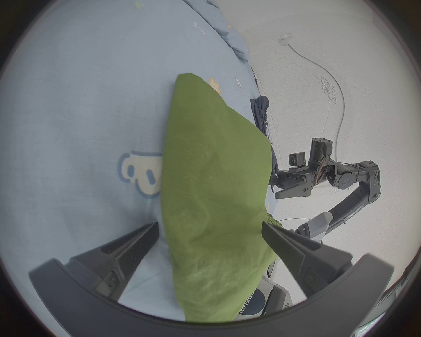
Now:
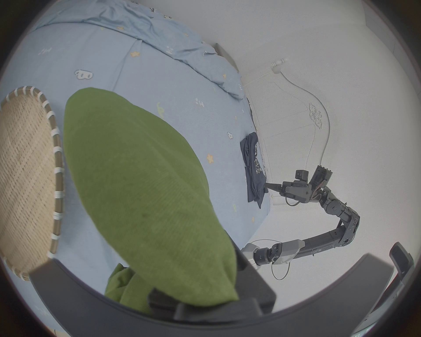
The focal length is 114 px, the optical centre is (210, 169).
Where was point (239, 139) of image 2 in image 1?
[249, 96]
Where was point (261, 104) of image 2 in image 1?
[267, 74]
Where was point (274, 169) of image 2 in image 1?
[283, 147]
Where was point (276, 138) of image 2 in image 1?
[286, 111]
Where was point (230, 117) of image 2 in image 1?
[236, 67]
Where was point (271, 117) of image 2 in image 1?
[279, 88]
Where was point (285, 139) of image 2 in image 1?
[296, 113]
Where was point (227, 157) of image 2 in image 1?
[238, 104]
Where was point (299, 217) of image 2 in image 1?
[312, 204]
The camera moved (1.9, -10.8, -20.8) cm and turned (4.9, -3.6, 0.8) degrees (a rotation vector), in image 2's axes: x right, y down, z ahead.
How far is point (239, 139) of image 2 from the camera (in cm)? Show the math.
Same point in image 1: (249, 96)
Lens distortion: too large to triangulate
Estimated depth ~ 65.5 cm
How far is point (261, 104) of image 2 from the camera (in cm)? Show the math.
Same point in image 1: (267, 74)
Lens distortion: too large to triangulate
Estimated depth ~ 97.5 cm
